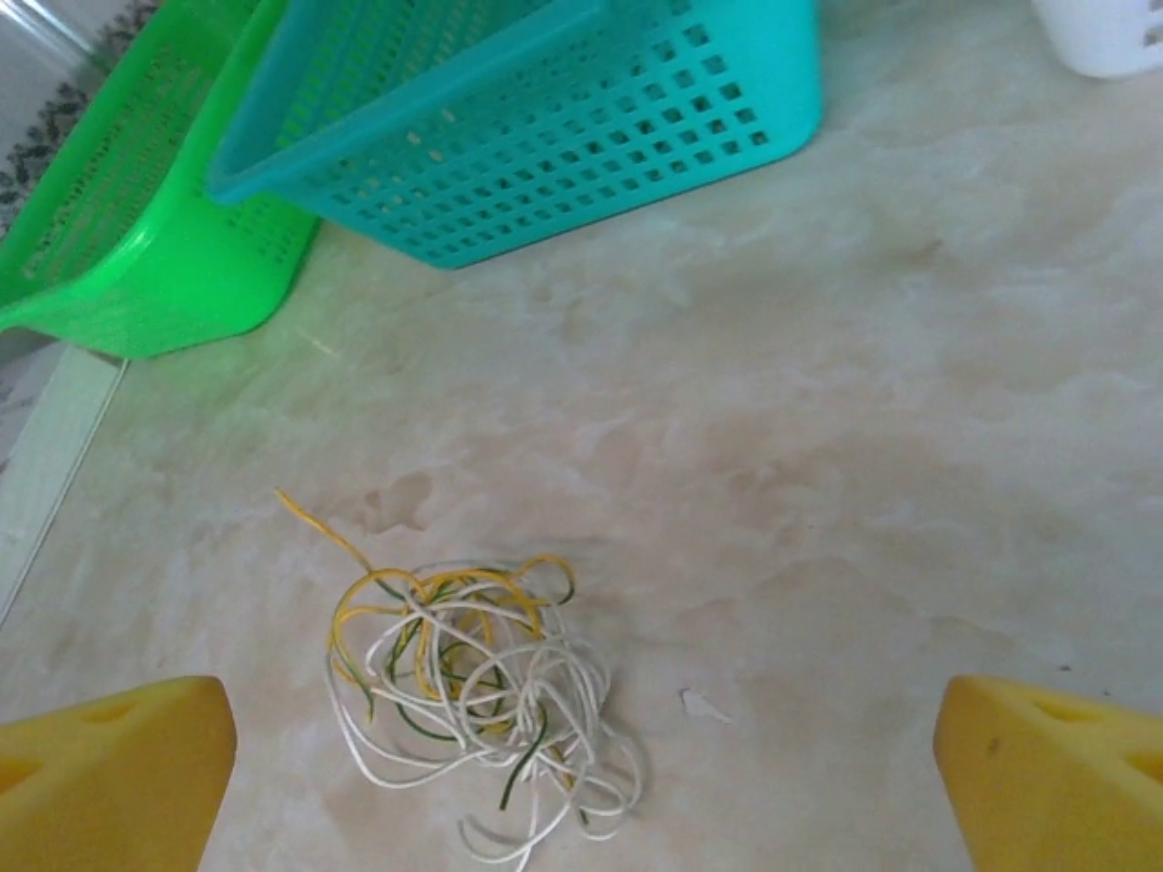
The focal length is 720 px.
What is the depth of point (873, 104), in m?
0.260
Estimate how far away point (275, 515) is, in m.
0.348
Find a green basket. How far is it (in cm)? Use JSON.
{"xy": [122, 262], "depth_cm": 35.5}
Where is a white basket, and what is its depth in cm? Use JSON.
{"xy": [1103, 37], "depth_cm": 19.6}
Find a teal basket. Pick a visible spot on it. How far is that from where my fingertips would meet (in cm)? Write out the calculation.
Where the fingertips would meet: at (586, 713), depth ≈ 9.3 cm
Teal basket: at (462, 131), depth ≈ 25.0 cm
Forward = object depth − fingertip depth = 25.0 − 9.3 = 15.7 cm
Right of the fingertips ≈ -4.3 cm
Down from the fingertips ≈ -14.5 cm
Distance = √(forward² + right² + down²) = √(15.7² + (-4.3)² + (-14.5)²) = 21.8 cm
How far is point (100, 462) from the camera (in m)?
0.492
